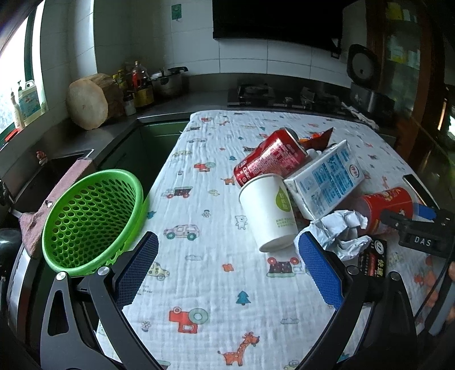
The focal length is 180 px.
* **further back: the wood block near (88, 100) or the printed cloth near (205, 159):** The wood block
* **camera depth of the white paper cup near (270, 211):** 7.8 in
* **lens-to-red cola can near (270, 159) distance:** 9.2 in
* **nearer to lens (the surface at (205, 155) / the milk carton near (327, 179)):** The milk carton near (327, 179)
